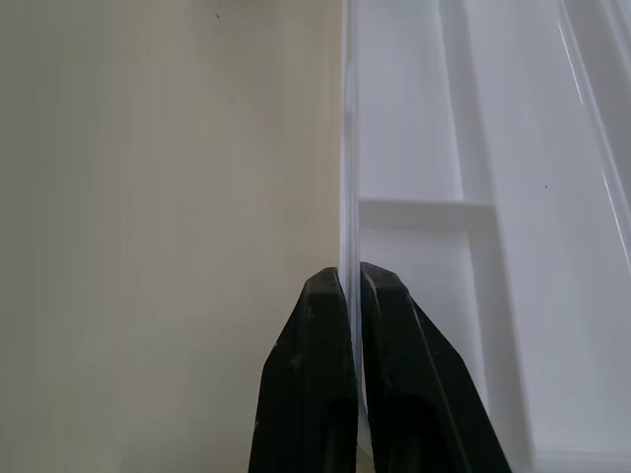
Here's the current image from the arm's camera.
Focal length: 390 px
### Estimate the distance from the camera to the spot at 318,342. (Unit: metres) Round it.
0.07 metres

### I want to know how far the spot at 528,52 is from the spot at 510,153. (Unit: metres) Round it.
0.04 metres

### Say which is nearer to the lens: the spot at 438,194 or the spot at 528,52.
the spot at 438,194

